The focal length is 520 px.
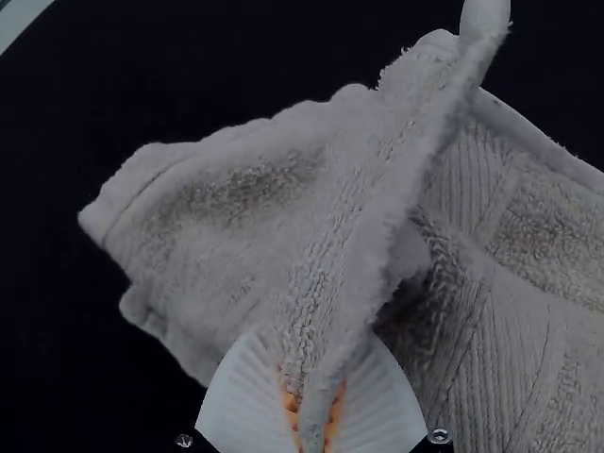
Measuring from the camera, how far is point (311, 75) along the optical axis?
10.36 inches

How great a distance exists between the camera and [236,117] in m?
0.26

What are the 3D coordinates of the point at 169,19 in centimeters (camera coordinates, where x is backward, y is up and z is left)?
(-33.3, 15.8, 10.1)

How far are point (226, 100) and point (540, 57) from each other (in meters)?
0.17

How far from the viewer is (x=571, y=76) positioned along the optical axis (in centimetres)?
22.0

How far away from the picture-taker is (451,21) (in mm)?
255

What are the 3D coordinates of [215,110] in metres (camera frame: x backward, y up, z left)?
(-0.270, 0.068, 0.050)

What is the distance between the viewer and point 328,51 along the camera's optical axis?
0.883ft

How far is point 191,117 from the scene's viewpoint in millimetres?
272

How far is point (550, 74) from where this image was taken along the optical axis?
224 mm

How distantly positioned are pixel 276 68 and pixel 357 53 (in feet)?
0.15

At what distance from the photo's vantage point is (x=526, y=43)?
238 mm

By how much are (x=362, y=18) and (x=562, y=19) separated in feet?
0.40

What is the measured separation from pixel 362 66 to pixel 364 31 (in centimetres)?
2.9

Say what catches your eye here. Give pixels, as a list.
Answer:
- towel (237, 227)
